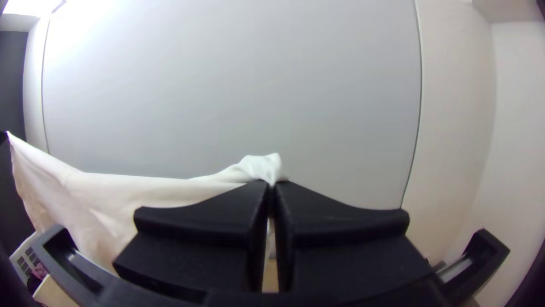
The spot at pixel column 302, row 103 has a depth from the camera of 55 cm.
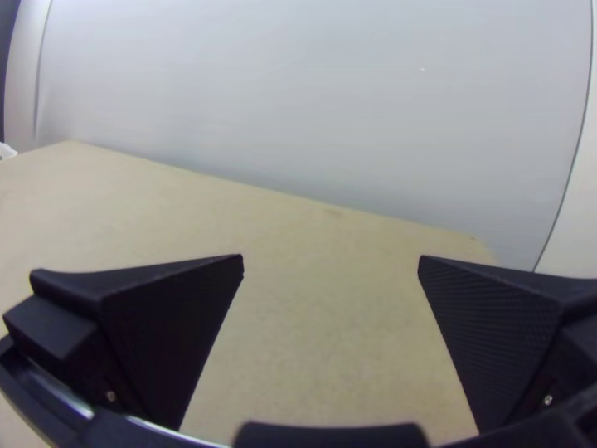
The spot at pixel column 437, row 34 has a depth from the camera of 43 cm.
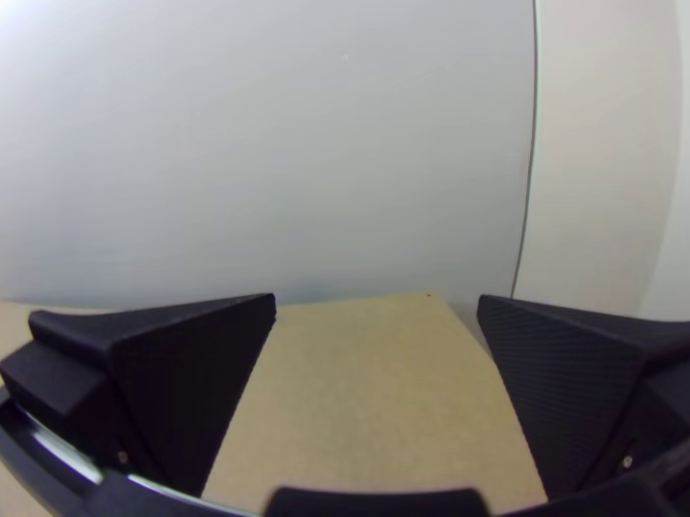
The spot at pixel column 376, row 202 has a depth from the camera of 62 cm.
